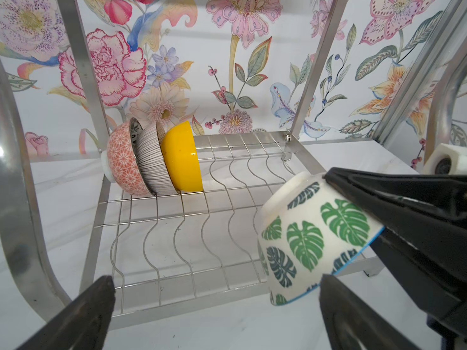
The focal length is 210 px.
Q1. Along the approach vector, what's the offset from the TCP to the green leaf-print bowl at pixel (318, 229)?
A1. around 3.2 cm

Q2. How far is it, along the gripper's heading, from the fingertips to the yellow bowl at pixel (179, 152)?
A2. around 21.2 cm

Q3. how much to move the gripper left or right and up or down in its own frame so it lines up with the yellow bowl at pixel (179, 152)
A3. left by 5.3 cm, then down by 2.7 cm

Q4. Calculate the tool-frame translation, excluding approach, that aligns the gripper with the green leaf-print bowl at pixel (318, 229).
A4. right by 5.8 cm, then up by 0.3 cm

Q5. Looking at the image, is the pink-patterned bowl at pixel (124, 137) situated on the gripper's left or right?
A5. left

